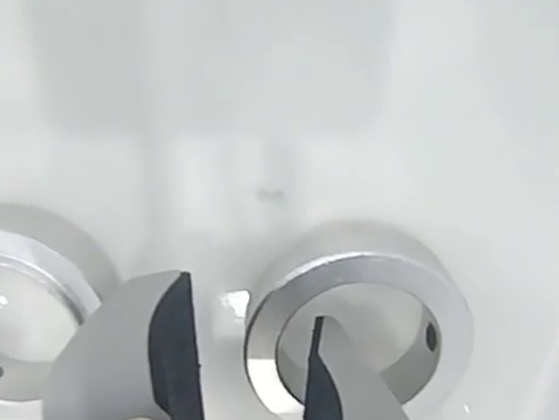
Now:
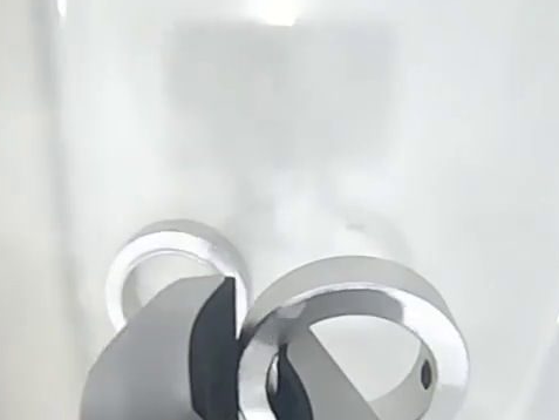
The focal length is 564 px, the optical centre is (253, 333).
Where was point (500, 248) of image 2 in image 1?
[492, 212]
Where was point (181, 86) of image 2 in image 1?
out of view
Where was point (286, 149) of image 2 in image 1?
[144, 79]
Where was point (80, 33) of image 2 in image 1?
out of view
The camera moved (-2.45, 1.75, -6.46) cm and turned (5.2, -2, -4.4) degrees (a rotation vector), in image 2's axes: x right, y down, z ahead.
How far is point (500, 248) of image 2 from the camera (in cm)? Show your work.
Match in image 1: (492, 212)
Lens distortion: small
With the camera's turn undone = (492, 212) rotated by (-5.2, 2, 4.4) degrees = (519, 283)
Shift in y = 283 - 248 = 35 px
Pixels from centre = 283 - 333 = -50 px
Depth = (focal length * move down - pixels from centre * move ahead) / shift = (564 * 1.75 - (-50) * (-6.46)) / 35 = (987 - 323) / 35 = 664 / 35 = 19.0 cm
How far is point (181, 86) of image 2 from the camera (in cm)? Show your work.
Match in image 1: out of view, so can't triangulate
Estimated depth ~ 17.2 cm
